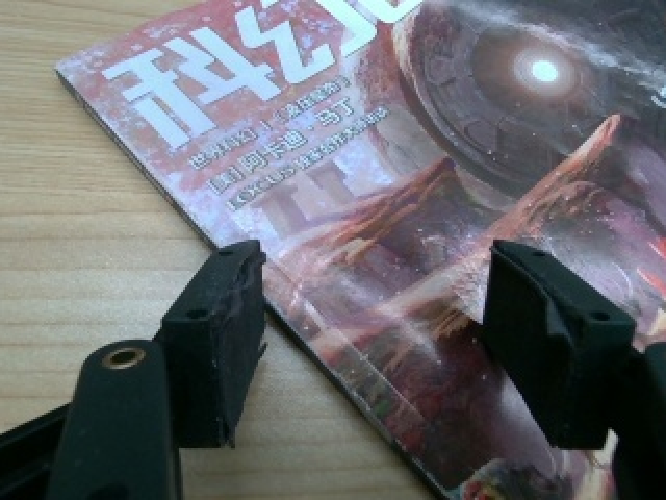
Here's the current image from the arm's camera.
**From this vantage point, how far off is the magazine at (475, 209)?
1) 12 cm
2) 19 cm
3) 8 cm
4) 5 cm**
1

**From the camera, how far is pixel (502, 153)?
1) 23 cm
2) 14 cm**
2

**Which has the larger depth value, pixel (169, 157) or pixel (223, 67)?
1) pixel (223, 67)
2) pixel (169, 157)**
1

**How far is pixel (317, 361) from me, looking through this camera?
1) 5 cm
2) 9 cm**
2

